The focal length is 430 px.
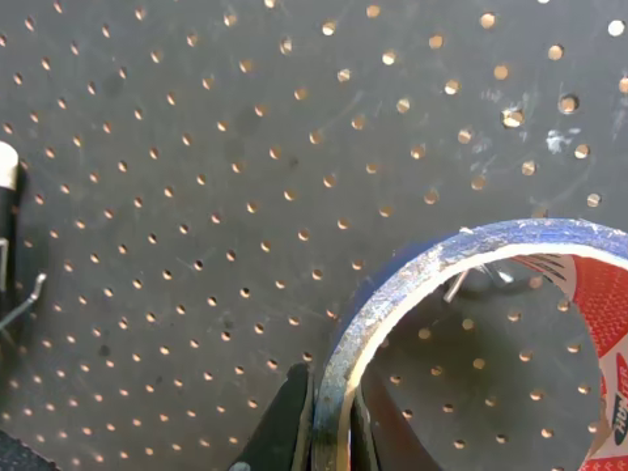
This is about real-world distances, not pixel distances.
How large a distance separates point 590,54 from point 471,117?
4.4 centimetres

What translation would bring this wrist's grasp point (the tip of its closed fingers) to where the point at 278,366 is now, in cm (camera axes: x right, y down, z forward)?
(-2.2, 3.3, 11.1)

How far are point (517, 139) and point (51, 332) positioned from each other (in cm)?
25.4

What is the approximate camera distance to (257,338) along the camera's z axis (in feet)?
0.687

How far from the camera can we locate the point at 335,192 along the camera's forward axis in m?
0.183

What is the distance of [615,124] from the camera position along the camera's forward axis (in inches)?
5.79

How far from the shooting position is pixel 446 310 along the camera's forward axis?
17.6 cm

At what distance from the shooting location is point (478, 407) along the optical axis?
18.2 cm

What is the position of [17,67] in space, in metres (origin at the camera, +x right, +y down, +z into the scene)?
(-0.139, -0.079, 0.206)

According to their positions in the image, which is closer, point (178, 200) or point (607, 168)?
point (607, 168)

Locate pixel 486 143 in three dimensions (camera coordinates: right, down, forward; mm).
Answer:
(66, -35, 161)

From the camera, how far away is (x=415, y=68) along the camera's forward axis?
163 mm

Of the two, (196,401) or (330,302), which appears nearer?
(330,302)

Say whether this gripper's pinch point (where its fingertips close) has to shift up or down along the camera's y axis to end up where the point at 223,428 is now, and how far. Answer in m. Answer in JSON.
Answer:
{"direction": "down", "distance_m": 0.070}

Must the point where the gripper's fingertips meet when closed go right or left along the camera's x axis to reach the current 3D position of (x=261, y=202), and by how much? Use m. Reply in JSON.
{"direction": "left", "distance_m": 0.028}

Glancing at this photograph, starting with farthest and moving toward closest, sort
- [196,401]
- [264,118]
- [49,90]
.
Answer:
[196,401] > [49,90] > [264,118]

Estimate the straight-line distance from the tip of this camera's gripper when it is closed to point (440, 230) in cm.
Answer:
9.4

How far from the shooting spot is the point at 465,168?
16.5 centimetres

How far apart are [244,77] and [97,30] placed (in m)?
0.071

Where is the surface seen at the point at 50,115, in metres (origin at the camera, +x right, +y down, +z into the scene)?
(-0.125, -0.057, 0.209)

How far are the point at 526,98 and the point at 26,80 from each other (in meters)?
0.221

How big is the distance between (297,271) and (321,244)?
18 millimetres

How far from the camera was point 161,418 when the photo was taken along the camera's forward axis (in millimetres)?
237

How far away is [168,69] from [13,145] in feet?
0.311

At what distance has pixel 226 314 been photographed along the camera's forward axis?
210 mm

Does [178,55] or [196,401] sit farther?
[196,401]

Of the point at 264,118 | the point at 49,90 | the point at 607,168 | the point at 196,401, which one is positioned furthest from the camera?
the point at 196,401
